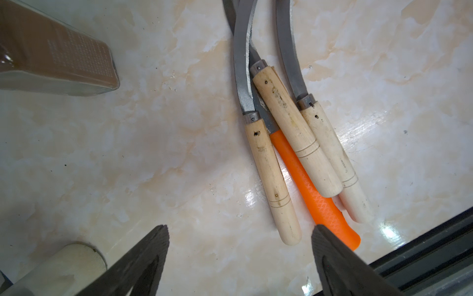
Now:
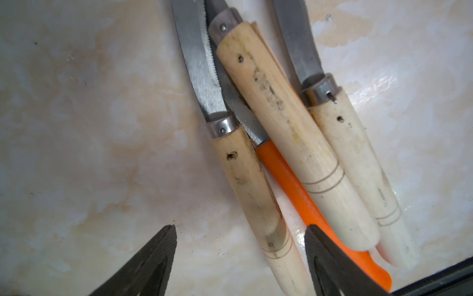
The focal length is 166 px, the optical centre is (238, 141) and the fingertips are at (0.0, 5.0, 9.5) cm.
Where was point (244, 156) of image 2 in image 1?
[263, 134]
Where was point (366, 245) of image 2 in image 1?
[334, 190]
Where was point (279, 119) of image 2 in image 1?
[284, 112]
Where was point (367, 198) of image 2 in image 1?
[335, 167]
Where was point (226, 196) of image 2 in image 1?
[247, 168]
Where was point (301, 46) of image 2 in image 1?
[296, 79]
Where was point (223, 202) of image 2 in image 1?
[245, 172]
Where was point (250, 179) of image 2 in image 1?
[266, 148]
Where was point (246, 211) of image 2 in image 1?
[262, 171]
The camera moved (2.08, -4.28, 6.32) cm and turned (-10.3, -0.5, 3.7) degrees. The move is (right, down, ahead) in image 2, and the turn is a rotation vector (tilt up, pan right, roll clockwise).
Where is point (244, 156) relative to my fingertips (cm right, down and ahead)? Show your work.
In image 1: (263, 134)
Lens distortion: small
Without the rotation = (263, 134) rotated by (10.3, 0.5, -3.7) degrees = (264, 102)
Shift in y = 102 - 156 = -54 px
Pixels from centre = 102 - 141 = -39 px
Depth = (focal length × move down - pixels from centre × move ahead) / shift = (166 × (-4.28) - (-39) × 6.32) / (-54) = (-710.48 - (-246.48)) / (-54) = -464 / (-54) = 8.6 cm
Right of the camera = (x - centre x) × depth / focal length = (244 - 238) × 8.6 / 166 = 0.3 cm
Down from the camera = (y - centre y) × depth / focal length = (156 - 141) × 8.6 / 166 = 0.8 cm
From the fingertips = (right, down, depth) - fingertips = (0.3, 0.8, 8.6) - (0.0, 5.0, 9.5) = (0.3, -4.2, -0.9) cm
Between the fingers? no
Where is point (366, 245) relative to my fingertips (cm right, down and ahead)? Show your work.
In image 1: (334, 190)
Lens distortion: small
Without the rotation = (334, 190) rotated by (10.3, 0.5, -3.7) degrees = (335, 153)
Shift in y = 153 - 245 = -92 px
Pixels from centre = 153 - 141 = 12 px
Depth = (focal length × move down - pixels from centre × move ahead) / shift = (166 × (-4.28) - 12 × 6.32) / (-92) = (-710.48 - 75.84) / (-92) = -786.32 / (-92) = 8.5 cm
Right of the camera ≈ 6.6 cm
Down from the camera ≈ 5.0 cm
From the fingertips = (right, down, depth) - fingertips = (6.6, 5.0, 8.5) - (0.0, 5.0, 9.5) = (6.6, 0.0, -1.0) cm
Between the fingers? no
